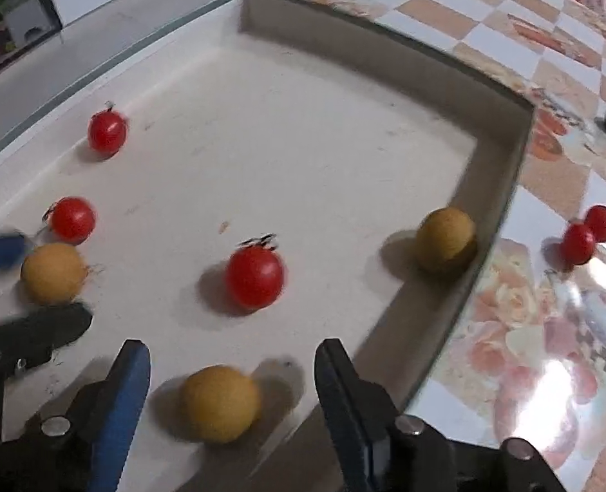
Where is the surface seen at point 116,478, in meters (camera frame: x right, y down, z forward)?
(-0.040, 0.054, 0.072)

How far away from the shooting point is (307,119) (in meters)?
0.21

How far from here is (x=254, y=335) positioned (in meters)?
0.14

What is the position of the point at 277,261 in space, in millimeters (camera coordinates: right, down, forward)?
(-9, 6, 138)

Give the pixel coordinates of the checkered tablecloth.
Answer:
(562, 454)

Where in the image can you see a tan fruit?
[221,402]

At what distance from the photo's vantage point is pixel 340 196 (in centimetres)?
17.9

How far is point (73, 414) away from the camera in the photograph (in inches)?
2.79

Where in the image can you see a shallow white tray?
(500, 201)

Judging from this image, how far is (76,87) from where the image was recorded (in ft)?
0.57

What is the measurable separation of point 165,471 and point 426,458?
9.1 cm

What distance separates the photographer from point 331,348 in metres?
0.10

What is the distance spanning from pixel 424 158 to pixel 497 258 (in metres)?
0.06

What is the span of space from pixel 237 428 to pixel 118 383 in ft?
0.14

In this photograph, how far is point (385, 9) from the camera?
0.972ft

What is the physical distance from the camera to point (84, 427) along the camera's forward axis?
0.07 meters

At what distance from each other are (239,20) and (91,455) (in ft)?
0.92

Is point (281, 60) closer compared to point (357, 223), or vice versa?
point (357, 223)

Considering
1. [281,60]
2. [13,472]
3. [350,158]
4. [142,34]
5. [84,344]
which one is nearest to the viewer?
[13,472]

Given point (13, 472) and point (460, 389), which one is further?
point (460, 389)
